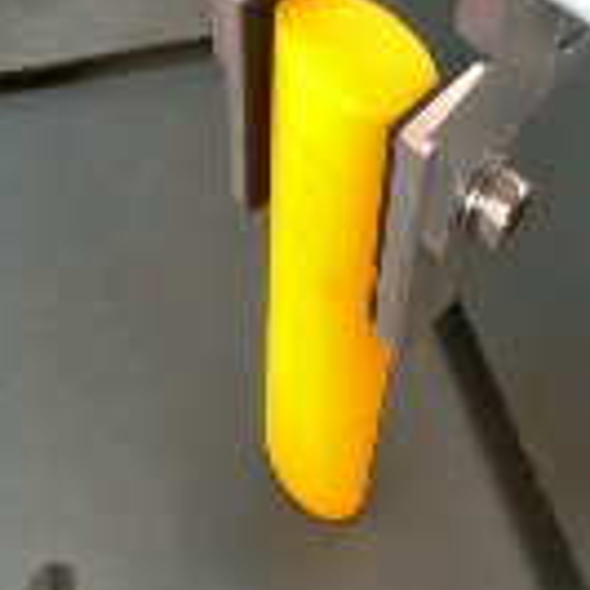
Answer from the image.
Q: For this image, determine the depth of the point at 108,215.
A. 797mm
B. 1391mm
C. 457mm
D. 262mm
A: D
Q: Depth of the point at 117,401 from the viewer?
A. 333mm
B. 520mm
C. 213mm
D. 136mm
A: C
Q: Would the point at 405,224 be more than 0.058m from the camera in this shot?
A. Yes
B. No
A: A
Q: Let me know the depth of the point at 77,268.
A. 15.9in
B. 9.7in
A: B
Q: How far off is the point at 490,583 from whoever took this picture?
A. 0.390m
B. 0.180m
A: B
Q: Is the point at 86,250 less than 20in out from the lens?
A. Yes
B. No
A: A
